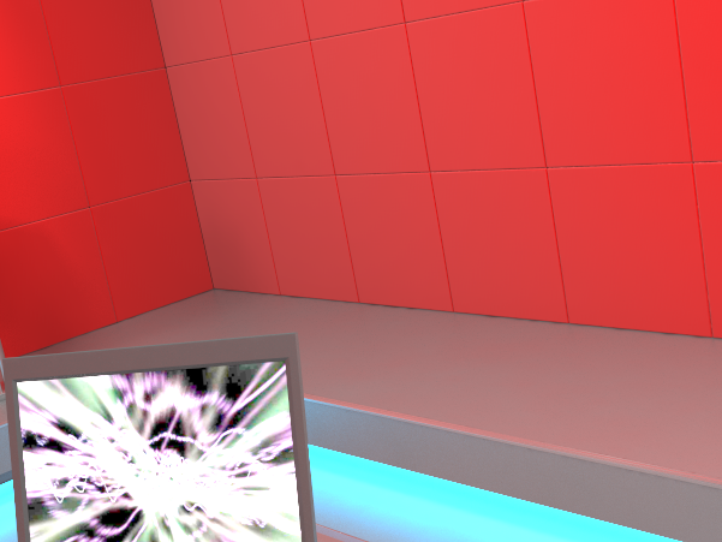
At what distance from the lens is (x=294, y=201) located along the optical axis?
4.21m

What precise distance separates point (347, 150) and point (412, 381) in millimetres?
1131

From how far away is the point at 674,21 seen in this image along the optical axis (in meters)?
2.78

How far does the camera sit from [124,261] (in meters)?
4.54

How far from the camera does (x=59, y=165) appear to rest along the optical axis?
4.32 meters

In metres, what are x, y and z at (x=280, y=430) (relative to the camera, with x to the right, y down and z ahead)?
(-0.08, 0.15, 1.03)

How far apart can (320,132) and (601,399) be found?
1.73 m

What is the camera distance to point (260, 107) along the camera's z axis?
4209mm

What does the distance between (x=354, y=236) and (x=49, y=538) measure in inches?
115

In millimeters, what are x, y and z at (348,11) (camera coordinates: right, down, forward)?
(-41, -897, 3685)

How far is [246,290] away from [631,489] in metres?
2.62

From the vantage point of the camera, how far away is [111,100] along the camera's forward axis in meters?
4.46

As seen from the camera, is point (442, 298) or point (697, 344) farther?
point (442, 298)

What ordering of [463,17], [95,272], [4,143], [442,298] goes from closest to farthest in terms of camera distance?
[463,17], [442,298], [4,143], [95,272]

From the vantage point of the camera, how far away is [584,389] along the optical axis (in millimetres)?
2761

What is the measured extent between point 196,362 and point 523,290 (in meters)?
2.49

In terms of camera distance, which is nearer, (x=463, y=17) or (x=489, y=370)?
(x=489, y=370)

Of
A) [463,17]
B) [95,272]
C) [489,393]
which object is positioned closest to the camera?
[489,393]

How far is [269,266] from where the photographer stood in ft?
14.6

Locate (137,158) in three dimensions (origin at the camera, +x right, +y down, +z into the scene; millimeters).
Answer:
(-951, -481, 4557)

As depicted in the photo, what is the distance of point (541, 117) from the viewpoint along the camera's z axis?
320 centimetres

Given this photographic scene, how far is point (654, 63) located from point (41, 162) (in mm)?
2504

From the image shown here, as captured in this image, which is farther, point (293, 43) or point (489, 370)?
point (293, 43)
